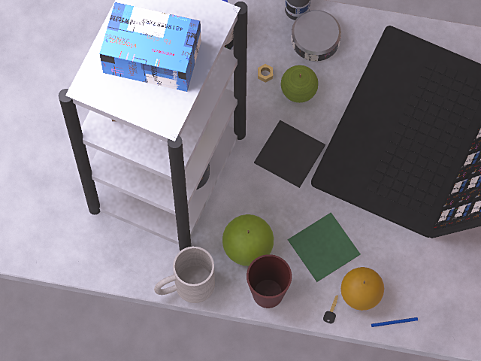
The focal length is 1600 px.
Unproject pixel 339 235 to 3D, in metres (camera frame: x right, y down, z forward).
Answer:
(0.164, 0.090, 2.649)

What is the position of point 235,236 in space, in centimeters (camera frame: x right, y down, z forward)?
(-0.8, 9.0, 257.2)

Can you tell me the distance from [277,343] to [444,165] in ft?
2.88

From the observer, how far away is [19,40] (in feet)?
9.09

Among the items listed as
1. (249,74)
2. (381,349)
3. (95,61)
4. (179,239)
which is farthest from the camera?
(381,349)

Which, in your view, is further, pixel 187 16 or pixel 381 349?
pixel 381 349

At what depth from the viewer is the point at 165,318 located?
11.310ft

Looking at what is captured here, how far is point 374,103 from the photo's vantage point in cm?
271.8

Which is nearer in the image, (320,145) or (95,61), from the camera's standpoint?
(95,61)

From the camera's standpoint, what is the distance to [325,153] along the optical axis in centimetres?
268.7

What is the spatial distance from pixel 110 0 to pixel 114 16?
63.0cm

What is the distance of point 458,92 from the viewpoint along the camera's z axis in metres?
2.73

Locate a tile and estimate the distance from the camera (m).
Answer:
(324, 247), 2.641 m

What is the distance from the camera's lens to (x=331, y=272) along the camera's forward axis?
262.7cm

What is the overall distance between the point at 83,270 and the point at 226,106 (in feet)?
1.20

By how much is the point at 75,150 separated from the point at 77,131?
0.08 meters

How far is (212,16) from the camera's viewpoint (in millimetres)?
2249

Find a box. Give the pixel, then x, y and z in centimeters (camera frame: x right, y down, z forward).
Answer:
(150, 47), at (-12.1, -18.0, 216.0)

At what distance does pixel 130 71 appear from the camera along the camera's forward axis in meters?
2.19
